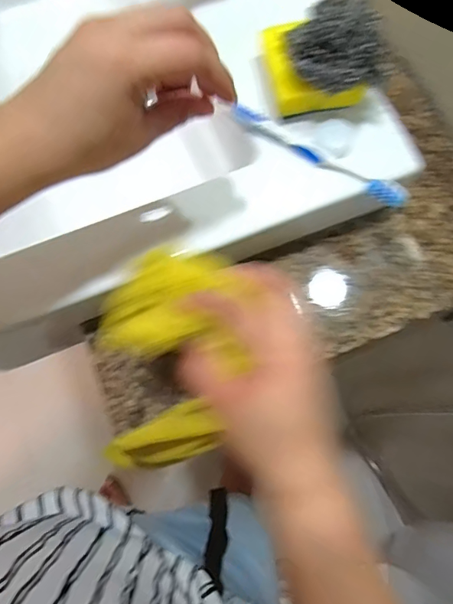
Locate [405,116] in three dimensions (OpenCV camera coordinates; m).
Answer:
(0.191, -0.198, 0.477)

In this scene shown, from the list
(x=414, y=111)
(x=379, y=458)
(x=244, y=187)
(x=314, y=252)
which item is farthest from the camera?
(x=379, y=458)

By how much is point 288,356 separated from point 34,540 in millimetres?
182

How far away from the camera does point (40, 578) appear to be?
0.755ft

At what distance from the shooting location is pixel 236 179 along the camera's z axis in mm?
386

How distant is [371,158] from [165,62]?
222 millimetres

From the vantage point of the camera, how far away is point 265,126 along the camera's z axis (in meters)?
0.383

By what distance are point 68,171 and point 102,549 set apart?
0.764 feet

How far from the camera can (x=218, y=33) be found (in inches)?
17.59

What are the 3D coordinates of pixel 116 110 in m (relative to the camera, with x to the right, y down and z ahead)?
(-0.057, -0.098, 0.228)

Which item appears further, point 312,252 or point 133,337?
point 312,252

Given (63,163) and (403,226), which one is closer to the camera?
(63,163)

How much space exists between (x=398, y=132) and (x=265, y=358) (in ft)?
0.829

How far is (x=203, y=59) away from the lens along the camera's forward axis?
0.238 meters

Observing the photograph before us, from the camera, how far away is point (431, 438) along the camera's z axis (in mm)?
935

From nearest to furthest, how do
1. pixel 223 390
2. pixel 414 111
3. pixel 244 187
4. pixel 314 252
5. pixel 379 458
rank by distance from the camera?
pixel 223 390, pixel 244 187, pixel 314 252, pixel 414 111, pixel 379 458

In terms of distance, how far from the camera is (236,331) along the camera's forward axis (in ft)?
0.911

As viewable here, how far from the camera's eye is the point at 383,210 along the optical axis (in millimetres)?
443

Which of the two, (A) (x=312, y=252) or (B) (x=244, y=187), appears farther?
(A) (x=312, y=252)

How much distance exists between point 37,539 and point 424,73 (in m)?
0.897

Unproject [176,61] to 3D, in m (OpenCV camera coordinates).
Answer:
(-0.026, -0.124, 0.229)

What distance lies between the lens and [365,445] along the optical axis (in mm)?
1167

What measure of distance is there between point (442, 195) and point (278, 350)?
29.0cm
